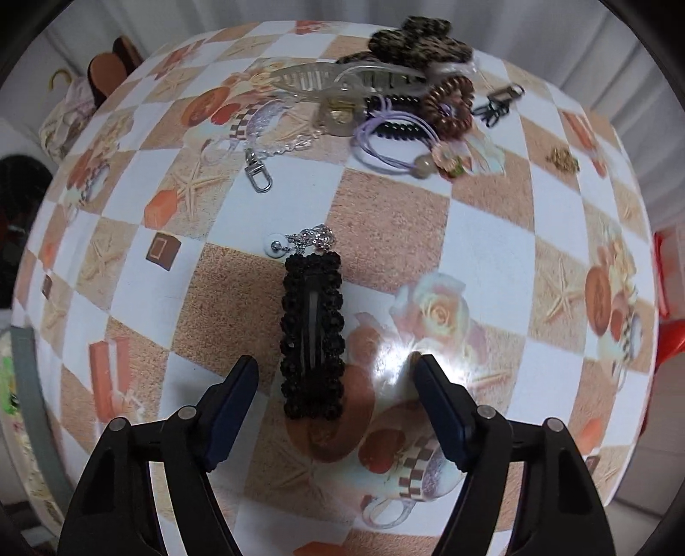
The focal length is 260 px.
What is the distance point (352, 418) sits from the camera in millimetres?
117

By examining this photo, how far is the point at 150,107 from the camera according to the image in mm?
170

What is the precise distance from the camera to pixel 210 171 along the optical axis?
0.146 meters

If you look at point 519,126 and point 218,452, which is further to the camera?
point 519,126

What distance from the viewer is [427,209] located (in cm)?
13.6

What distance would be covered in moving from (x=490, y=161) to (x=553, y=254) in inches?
3.00

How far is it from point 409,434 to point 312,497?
0.205 ft

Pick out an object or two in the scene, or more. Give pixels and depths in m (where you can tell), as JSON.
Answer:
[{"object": "clear long clip", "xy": [342, 81]}, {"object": "brown coil tie", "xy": [450, 104]}, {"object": "black beaded snap clip", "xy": [312, 331], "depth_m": 0.118}, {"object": "keychain clasp", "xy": [259, 173], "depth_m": 0.144}, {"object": "small silver chain charm", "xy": [308, 239]}]

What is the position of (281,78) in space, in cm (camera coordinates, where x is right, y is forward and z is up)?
(-4.1, 14.7, 16.1)

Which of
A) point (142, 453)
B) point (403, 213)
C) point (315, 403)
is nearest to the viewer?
point (142, 453)

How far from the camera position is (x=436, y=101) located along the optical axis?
130mm

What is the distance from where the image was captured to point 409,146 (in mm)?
144

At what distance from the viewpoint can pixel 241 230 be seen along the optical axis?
5.39 inches

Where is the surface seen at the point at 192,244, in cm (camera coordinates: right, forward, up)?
(-8.4, 13.7, 2.8)

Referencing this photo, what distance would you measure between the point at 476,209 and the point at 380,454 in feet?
0.480

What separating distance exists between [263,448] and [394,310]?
98 mm

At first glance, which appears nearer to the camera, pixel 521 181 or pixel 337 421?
pixel 337 421

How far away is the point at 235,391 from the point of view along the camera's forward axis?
0.083 metres
